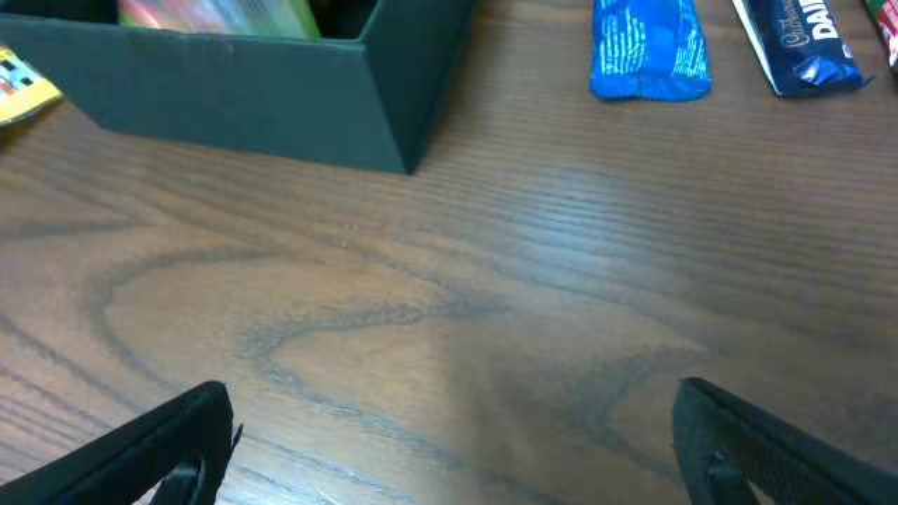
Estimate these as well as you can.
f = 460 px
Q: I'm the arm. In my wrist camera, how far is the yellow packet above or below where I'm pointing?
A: up by 4.3 cm
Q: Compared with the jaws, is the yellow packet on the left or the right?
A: left
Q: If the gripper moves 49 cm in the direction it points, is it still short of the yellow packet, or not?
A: no
